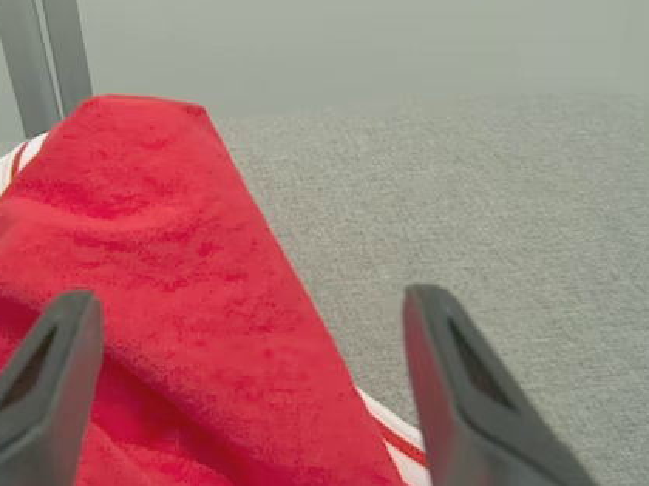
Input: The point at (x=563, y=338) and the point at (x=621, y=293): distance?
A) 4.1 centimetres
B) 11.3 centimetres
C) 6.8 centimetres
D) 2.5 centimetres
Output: A
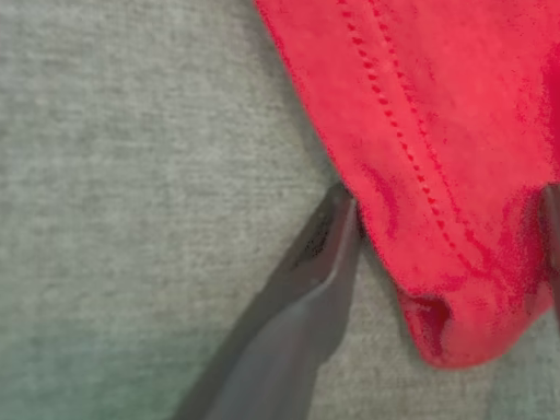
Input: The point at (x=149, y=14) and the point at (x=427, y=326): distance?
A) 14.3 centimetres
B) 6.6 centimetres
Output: B
